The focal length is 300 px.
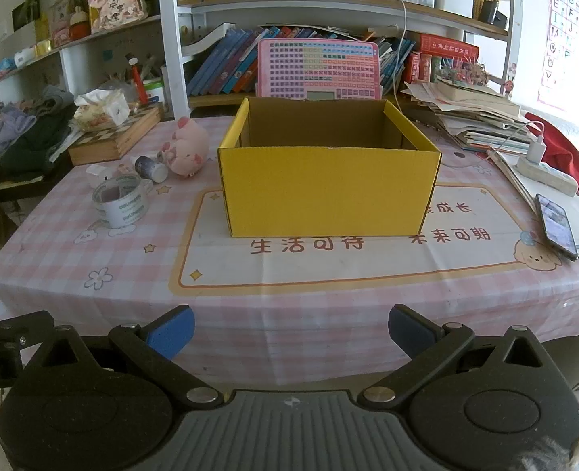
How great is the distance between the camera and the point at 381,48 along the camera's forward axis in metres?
0.696

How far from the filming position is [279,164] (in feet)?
0.997

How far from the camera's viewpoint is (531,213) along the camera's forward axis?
16.35 inches

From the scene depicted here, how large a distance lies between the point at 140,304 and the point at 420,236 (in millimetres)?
350

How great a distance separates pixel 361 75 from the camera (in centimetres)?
69.5

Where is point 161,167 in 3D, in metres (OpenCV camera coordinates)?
(-0.215, -0.115, 0.470)

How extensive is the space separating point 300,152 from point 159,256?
20.8 centimetres

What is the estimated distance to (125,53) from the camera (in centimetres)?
84.5

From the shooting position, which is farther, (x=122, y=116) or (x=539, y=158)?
(x=122, y=116)

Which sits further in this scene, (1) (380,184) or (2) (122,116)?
(2) (122,116)

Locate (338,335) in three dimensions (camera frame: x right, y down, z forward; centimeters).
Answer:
(5.3, 10.9, 31.6)

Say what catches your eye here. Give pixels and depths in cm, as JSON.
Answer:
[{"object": "yellow box", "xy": [328, 191], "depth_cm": 32.5}, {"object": "tape roll", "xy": [120, 205], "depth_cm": 36.9}]

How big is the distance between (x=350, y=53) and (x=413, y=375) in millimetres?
810

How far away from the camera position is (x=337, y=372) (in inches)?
14.66

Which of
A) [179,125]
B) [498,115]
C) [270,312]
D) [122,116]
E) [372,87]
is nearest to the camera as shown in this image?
[270,312]

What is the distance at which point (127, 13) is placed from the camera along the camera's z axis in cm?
53.7

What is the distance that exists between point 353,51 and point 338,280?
64.9 centimetres

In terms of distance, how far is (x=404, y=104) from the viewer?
71.0 cm
